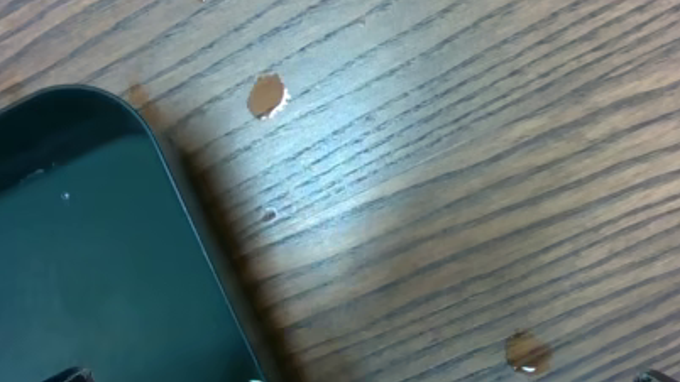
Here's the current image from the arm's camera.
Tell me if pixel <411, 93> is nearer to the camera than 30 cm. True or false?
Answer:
true
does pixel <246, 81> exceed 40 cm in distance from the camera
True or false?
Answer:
false
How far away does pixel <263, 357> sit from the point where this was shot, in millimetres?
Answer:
That's 182 mm.
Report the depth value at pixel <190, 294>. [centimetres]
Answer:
Depth: 18.8 cm.
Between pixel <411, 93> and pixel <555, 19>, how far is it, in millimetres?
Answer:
It comes to 54 mm.
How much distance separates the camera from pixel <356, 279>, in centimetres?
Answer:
Maybe 18.7 cm.
